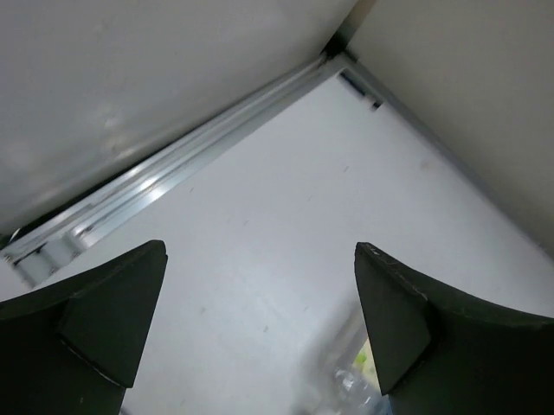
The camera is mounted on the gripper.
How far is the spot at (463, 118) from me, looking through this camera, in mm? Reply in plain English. The camera sees the spot at (463, 118) at a depth of 683 mm.
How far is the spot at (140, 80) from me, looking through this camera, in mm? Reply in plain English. The camera sees the spot at (140, 80) at a depth of 371 mm.
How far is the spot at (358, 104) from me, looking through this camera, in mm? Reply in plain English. The camera sees the spot at (358, 104) at a depth of 693 mm.
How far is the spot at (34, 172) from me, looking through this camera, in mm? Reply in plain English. The camera sees the spot at (34, 172) at a depth of 365 mm.
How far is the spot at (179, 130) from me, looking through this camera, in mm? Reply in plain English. The camera sees the spot at (179, 130) at a depth of 550 mm.
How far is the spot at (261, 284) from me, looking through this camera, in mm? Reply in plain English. The camera sees the spot at (261, 284) at a depth of 473 mm.
